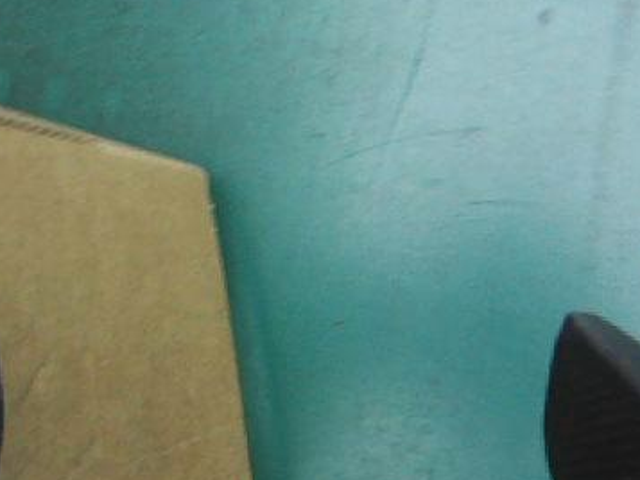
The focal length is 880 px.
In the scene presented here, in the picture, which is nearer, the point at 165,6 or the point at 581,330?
the point at 581,330

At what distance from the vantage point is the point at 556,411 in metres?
0.124

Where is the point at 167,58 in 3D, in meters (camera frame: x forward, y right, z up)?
(0.275, -0.048, 0.058)

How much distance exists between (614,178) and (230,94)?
0.113 metres

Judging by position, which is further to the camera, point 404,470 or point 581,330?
point 404,470

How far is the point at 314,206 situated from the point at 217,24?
6.5 cm

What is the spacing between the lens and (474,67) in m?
0.255

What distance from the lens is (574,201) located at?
25.0 cm

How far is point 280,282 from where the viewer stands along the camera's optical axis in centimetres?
26.7

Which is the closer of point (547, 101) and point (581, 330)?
point (581, 330)

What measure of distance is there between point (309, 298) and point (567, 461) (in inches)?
5.87

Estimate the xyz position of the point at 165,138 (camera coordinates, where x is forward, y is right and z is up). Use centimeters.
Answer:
(27.5, -4.9, 3.2)

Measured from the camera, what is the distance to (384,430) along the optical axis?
26.0 centimetres

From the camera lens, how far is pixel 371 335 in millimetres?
261

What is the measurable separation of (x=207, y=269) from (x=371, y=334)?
5.1 cm

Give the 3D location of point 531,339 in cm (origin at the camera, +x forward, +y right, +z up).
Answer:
(25.2, 5.7, -2.7)

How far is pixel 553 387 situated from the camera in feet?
0.407

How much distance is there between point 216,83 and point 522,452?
0.451ft

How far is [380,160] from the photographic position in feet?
0.855

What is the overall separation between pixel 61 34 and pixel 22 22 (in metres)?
0.015

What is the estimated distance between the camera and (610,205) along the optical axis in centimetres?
24.8
